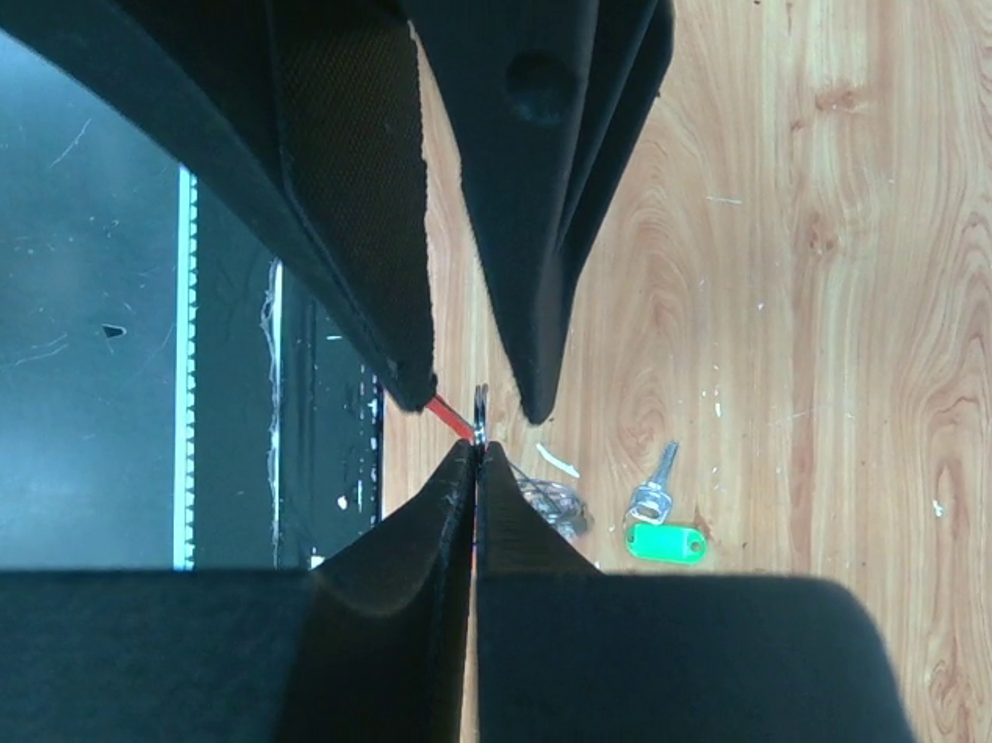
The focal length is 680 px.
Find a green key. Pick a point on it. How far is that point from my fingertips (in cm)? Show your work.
Where the fingertips would meet: at (478, 452), depth ≈ 14.9 cm
Green key: at (665, 543), depth ≈ 41.9 cm
Forward = object depth − fingertip depth = 41.9 − 14.9 = 27.0 cm
Right of the fingertips ≈ 10.6 cm
Down from the fingertips ≈ 9.3 cm
Distance = √(forward² + right² + down²) = √(27.0² + 10.6² + 9.3²) = 30.5 cm
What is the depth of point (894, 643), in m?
0.42
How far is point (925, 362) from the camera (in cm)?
42.3
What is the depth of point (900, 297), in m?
0.42
